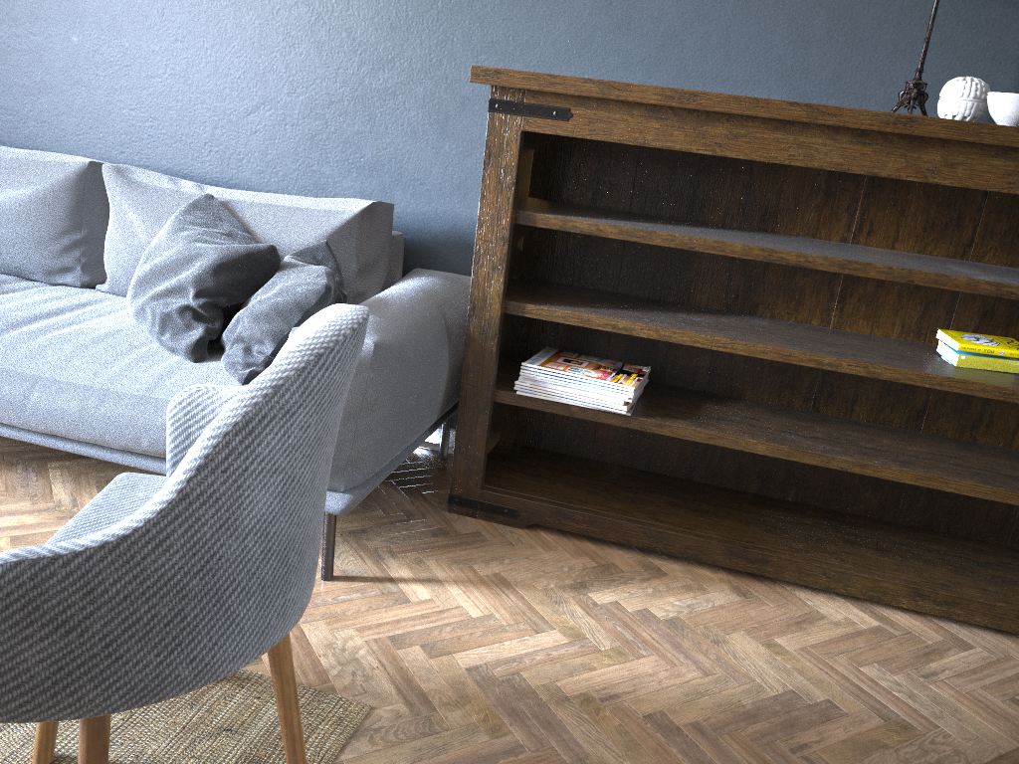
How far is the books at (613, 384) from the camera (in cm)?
238.4
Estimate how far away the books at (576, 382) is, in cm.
238.3
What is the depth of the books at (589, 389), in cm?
239.2
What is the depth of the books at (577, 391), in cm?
239.5
